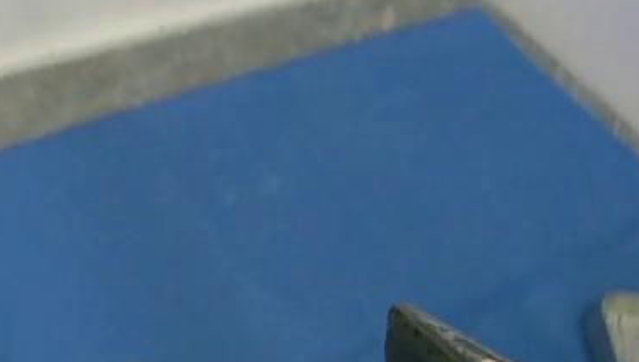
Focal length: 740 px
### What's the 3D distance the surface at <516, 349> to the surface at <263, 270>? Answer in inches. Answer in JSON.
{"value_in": 7.8}

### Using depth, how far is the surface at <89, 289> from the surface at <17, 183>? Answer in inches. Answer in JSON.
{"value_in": 4.6}

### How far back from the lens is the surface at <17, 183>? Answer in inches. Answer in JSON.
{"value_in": 22.2}

